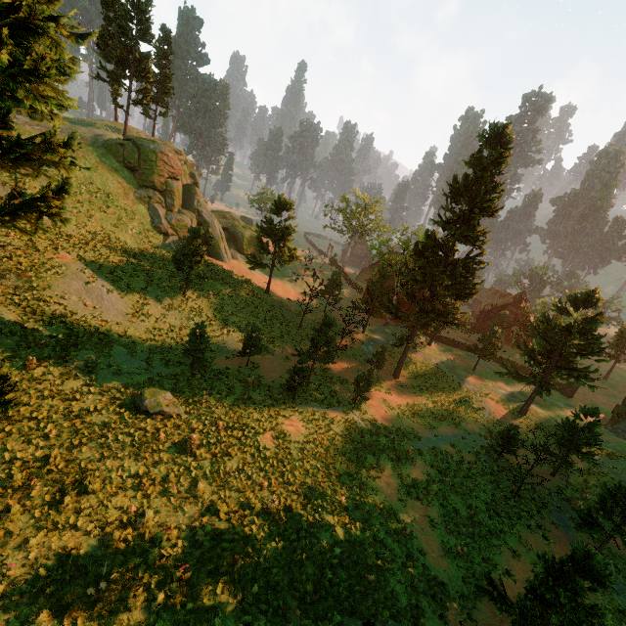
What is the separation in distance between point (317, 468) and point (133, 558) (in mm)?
9770

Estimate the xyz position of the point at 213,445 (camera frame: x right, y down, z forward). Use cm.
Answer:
(-483, 645, 1523)

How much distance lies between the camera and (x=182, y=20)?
251 feet

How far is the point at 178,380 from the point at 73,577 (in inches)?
465

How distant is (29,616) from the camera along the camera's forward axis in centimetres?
706

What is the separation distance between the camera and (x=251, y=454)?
616 inches

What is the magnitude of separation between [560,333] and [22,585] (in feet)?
121

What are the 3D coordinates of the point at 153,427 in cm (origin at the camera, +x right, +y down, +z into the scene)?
(-729, 524, 1427)

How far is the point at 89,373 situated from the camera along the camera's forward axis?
1598cm

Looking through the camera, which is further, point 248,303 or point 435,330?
point 435,330

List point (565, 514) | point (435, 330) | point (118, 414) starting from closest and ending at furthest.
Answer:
point (118, 414) < point (565, 514) < point (435, 330)

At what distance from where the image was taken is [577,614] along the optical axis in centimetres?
1002

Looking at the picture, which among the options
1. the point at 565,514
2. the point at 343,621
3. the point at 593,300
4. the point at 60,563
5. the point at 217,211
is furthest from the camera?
the point at 217,211

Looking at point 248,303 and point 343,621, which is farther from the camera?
point 248,303

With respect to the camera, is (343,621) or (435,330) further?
(435,330)

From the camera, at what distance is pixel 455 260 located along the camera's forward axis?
92.0 feet

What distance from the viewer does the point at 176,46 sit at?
77625mm

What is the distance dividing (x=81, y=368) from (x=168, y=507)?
889 cm

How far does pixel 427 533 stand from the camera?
651 inches

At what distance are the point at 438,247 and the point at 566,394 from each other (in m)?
29.0

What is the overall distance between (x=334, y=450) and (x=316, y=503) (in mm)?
4414

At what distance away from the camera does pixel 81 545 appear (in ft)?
28.9

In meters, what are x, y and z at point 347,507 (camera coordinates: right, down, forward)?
(1.72, 9.61, 15.49)
